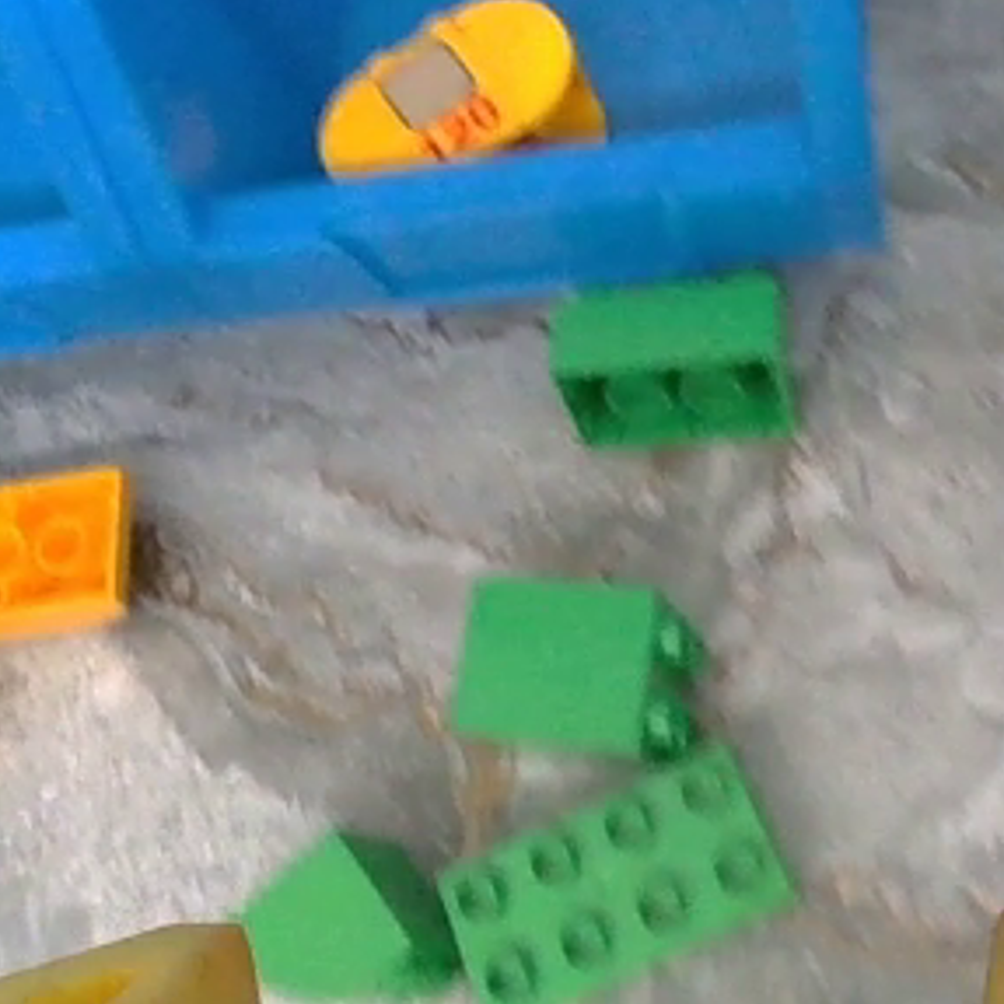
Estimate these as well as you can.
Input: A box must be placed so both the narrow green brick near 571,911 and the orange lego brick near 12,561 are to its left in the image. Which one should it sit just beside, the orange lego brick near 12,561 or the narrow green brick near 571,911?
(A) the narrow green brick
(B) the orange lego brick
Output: A
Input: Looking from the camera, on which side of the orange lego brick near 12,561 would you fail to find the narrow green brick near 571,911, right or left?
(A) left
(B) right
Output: A
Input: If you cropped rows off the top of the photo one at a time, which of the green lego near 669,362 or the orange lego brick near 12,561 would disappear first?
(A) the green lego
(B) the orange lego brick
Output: A
